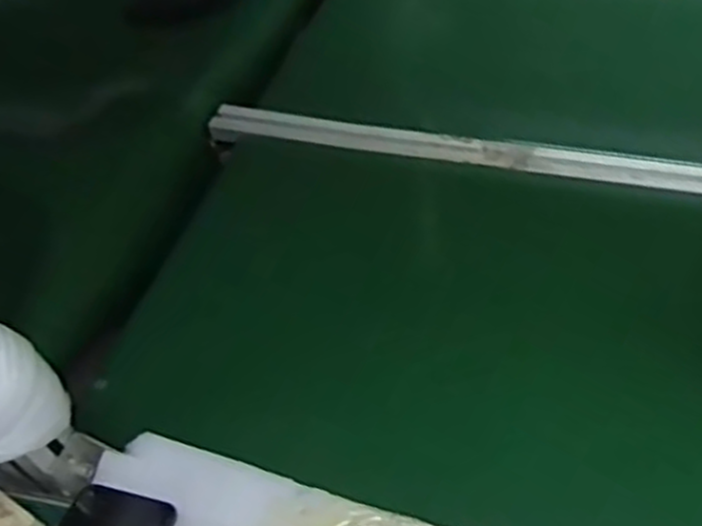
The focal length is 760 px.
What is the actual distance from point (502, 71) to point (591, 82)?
13.4 centimetres

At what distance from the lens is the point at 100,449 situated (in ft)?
2.019

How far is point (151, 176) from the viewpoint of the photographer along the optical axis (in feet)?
2.853

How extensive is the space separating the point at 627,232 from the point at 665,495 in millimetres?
287

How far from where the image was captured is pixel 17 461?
553 mm

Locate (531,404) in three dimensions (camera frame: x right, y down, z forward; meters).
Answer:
(0.206, 0.160, 0.831)

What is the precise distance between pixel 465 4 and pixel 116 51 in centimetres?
48.3

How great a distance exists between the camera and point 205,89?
982 millimetres

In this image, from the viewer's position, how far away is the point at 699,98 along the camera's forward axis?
1079 millimetres

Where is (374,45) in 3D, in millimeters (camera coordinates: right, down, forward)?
(45, -313, 1171)

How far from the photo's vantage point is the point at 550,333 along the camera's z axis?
0.841 meters

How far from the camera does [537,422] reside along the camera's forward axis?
0.825m

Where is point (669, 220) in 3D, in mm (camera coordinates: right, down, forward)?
(342, -47, 781)

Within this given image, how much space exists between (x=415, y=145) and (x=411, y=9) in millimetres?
394

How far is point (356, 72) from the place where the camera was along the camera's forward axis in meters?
1.167

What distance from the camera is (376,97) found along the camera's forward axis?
118.0 cm
